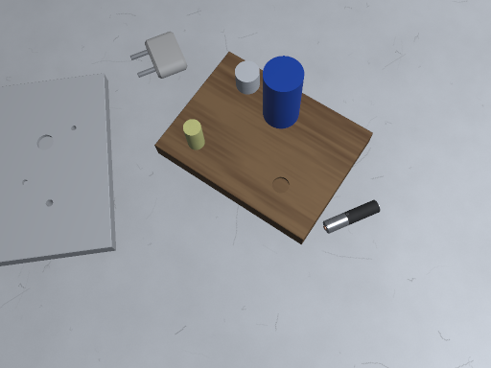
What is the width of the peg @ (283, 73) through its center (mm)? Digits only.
29
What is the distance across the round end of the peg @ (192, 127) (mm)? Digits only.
14
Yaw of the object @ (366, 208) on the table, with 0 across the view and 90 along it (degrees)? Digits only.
23
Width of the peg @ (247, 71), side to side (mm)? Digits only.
20
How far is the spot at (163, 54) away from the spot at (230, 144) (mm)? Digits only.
105
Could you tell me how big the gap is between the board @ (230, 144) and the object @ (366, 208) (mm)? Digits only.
4
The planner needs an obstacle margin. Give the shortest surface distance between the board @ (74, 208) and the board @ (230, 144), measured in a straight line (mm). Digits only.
39
